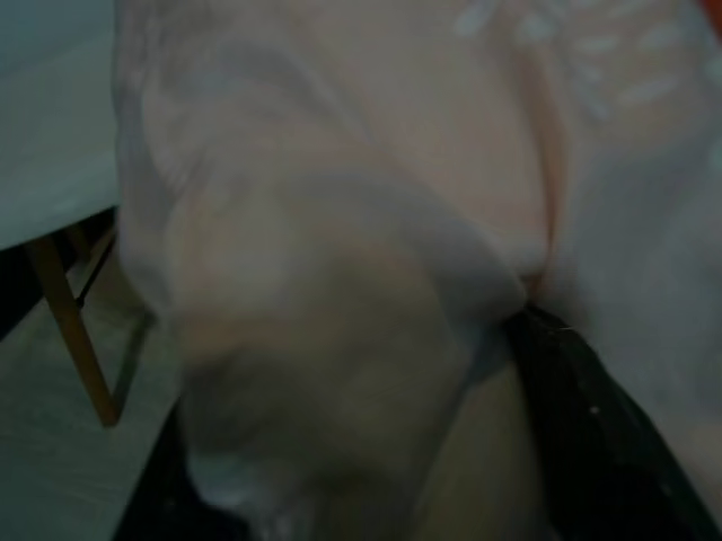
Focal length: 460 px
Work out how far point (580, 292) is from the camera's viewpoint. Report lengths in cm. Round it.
The camera is 9 cm from point (580, 292).

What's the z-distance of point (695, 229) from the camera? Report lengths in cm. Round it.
9 cm or so.

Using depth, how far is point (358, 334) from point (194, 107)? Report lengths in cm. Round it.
roughly 6 cm

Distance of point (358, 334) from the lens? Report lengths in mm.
Looks like 70 mm.

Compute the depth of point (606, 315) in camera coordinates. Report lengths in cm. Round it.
Somewhere near 9 cm.

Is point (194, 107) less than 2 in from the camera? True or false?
false

